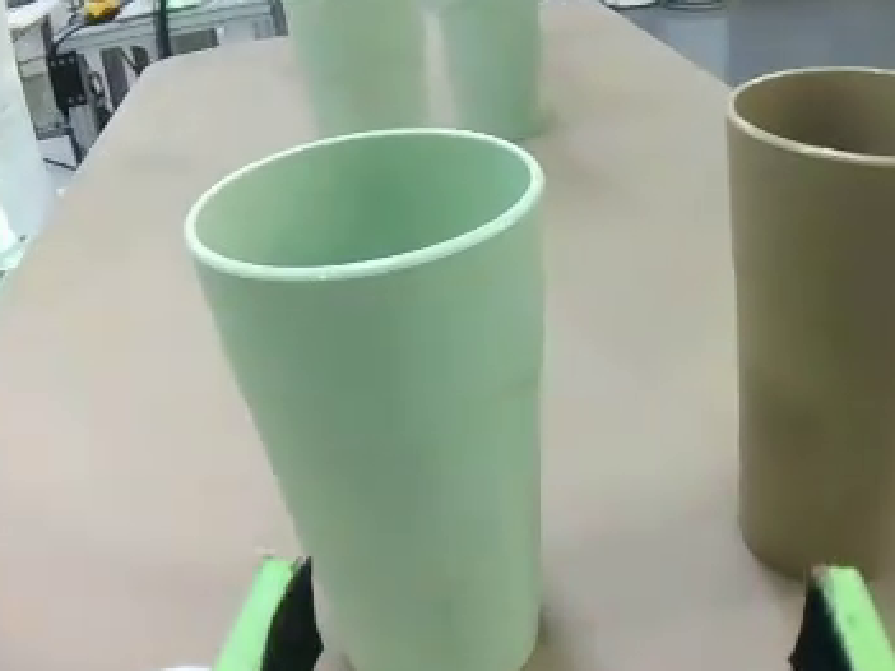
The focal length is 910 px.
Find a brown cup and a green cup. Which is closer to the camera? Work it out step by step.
Brown cup: at (868, 309), depth ~ 23.6 cm
Green cup: at (383, 399), depth ~ 20.1 cm
Depths: 20.1 < 23.6
Answer: green cup
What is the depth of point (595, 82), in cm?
84.9
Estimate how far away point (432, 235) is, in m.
0.267
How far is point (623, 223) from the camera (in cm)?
57.5
